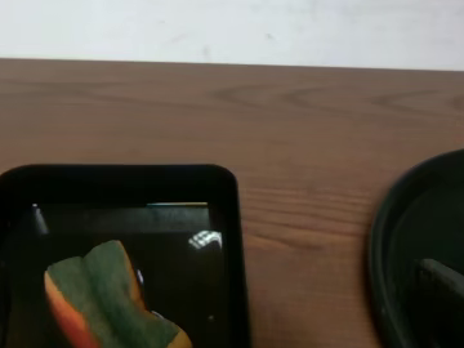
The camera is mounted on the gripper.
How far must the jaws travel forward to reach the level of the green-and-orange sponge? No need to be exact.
Approx. 3 in
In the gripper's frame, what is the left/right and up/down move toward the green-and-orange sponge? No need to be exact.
2 in left, 5 in down
